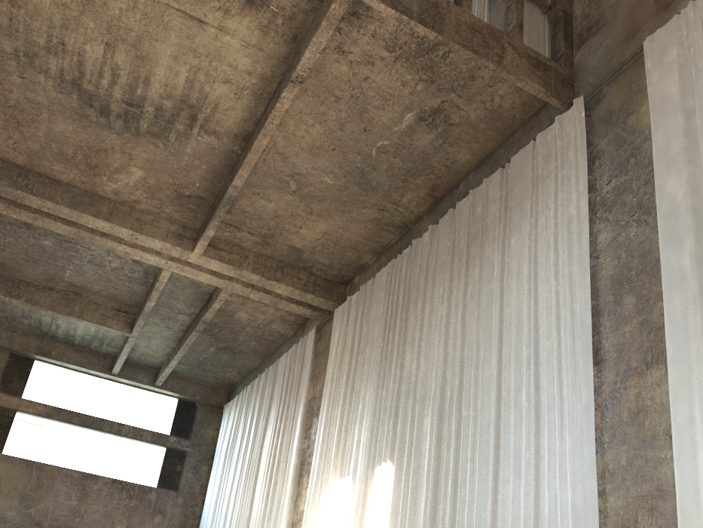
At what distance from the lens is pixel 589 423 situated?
6894mm

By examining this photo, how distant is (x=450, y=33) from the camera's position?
9.04 metres

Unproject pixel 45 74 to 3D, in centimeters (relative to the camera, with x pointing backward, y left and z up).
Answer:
(-1115, 496, 304)

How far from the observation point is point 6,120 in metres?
12.2

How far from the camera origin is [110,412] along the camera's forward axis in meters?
47.6

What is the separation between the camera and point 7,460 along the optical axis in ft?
62.4

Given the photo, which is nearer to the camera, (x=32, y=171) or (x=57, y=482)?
(x=32, y=171)

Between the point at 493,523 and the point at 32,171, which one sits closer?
the point at 493,523

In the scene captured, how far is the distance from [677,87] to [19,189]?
11.4 metres

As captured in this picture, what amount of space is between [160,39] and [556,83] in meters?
5.77

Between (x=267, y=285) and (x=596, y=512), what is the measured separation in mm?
9855

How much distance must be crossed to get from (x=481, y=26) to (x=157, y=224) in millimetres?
7836

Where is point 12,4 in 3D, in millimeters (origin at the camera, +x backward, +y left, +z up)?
(-10069, 4900, 3712)

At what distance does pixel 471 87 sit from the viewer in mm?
10315

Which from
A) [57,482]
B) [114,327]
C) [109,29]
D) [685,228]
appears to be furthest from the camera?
[57,482]

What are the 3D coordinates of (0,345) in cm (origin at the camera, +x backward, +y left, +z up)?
(-2014, 1085, -251)

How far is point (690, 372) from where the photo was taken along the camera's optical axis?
6015mm

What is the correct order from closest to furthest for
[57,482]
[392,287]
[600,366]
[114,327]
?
1. [600,366]
2. [392,287]
3. [114,327]
4. [57,482]

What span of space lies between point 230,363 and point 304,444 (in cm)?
671

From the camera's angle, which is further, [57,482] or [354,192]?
[57,482]

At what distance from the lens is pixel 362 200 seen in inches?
507

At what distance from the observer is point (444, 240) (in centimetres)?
1149

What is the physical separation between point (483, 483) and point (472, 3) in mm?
6397
